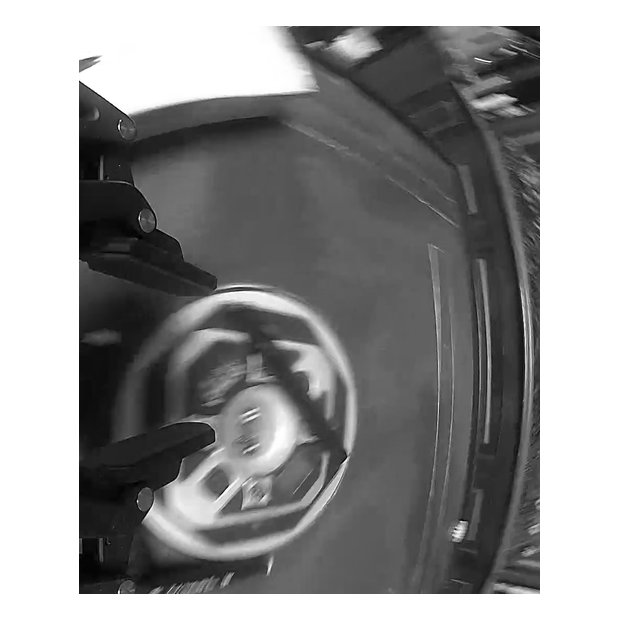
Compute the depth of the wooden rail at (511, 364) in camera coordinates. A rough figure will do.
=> 0.96 metres
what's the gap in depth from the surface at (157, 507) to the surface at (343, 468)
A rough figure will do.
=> 0.11 metres
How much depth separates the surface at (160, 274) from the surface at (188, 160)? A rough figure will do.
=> 0.11 metres
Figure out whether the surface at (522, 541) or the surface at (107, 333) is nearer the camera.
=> The surface at (107, 333)
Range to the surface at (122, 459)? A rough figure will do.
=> 0.08 metres
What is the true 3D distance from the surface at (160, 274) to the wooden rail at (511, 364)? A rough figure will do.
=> 1.17 metres
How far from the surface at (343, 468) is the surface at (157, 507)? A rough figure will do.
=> 0.17 metres
